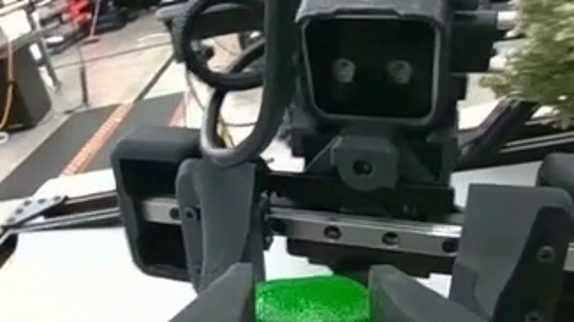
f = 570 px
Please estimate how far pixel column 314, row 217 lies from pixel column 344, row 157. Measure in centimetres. 2.3 centimetres
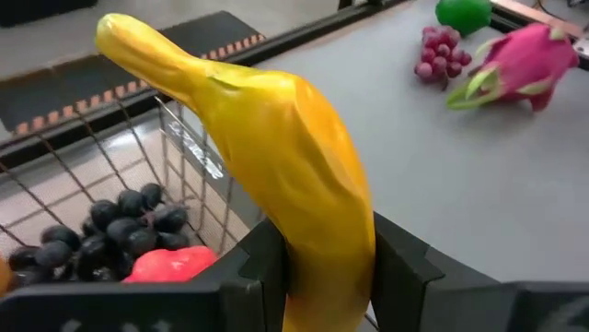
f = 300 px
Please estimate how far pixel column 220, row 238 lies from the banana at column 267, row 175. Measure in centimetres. 19.9 centimetres
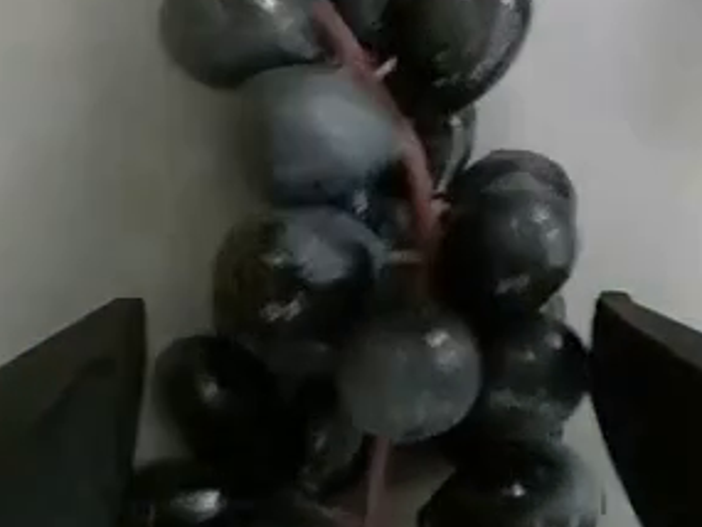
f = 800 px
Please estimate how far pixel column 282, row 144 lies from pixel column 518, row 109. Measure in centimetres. 6.1 centimetres
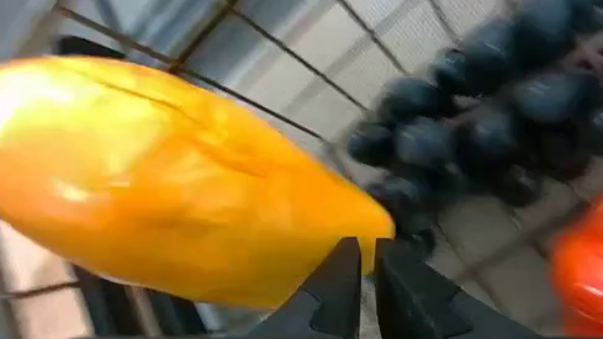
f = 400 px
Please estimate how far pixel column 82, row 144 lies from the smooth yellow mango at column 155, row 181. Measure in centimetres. 1.8 centimetres
